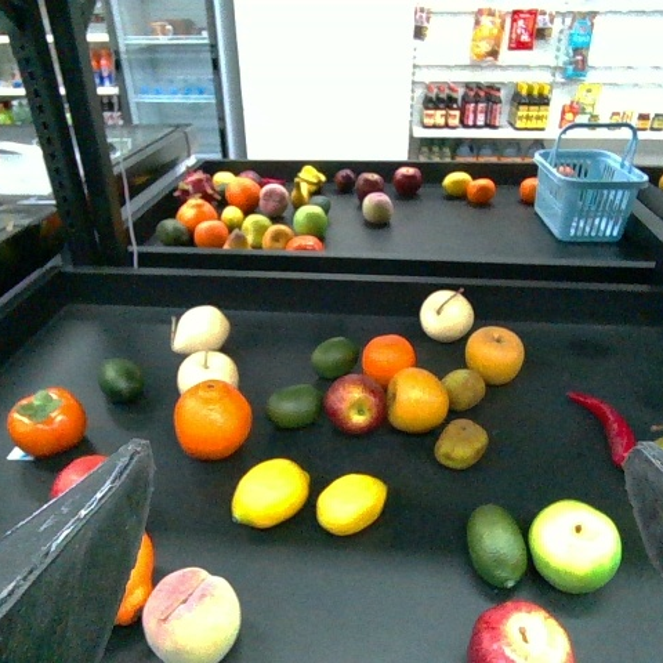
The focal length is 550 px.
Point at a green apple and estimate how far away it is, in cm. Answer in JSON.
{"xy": [575, 543], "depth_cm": 53.4}
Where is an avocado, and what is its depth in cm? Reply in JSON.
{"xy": [496, 543], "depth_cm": 55.2}
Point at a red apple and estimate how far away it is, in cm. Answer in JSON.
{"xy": [354, 402], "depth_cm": 72.9}
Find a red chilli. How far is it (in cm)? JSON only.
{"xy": [619, 434], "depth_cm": 72.7}
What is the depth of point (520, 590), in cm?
54.9
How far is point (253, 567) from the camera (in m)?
0.575
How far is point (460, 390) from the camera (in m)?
0.790
